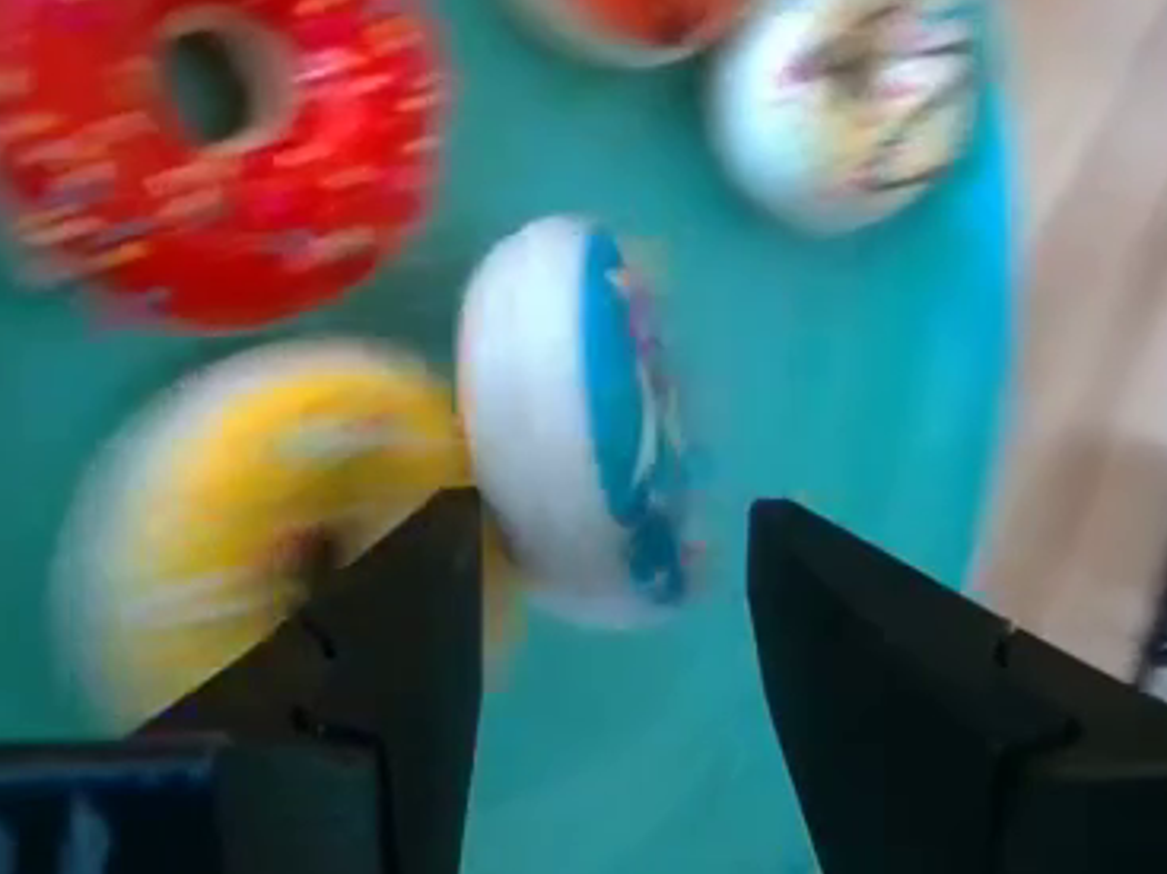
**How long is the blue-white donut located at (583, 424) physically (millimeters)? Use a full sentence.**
Taking its longest dimension, the blue-white donut located at (583, 424) measures about 39 millimeters.

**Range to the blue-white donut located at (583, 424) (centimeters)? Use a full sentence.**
The distance from the camera to the blue-white donut located at (583, 424) is 9.2 centimeters.

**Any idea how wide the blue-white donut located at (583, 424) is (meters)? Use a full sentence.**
The physical width of the blue-white donut located at (583, 424) comes out to 0.020 meters.

